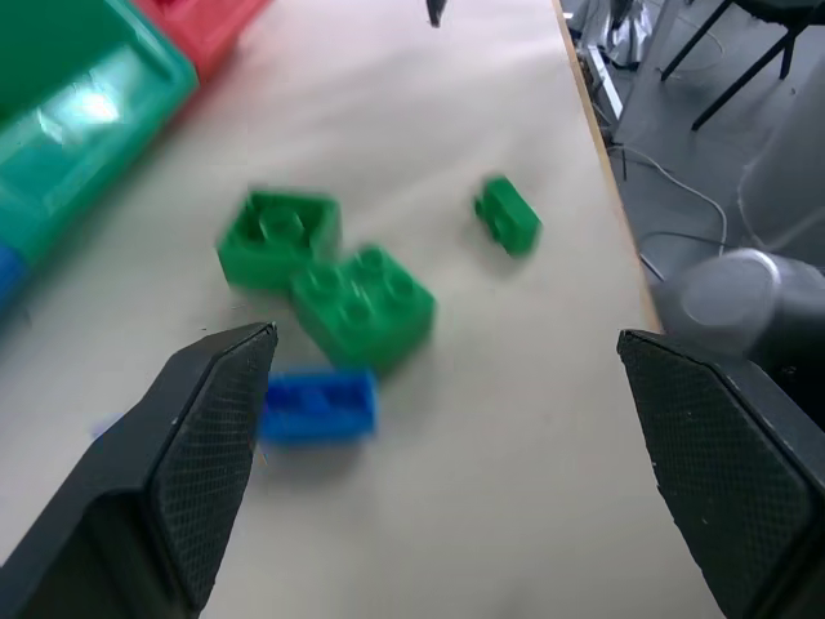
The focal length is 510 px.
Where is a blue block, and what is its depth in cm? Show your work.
Location: (319, 405)
Opposite edges: (316, 371), (319, 442)
Size in the image = sqrt((319 - 316)^2 + (442 - 371)^2) = 71 px
Actual size ≈ 1.9 cm
Depth = focal length * actual size / size in the image = 510 * 1.9 / 71 = 13.6 cm
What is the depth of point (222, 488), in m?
0.07
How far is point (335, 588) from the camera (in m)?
0.11
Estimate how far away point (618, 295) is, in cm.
17.1
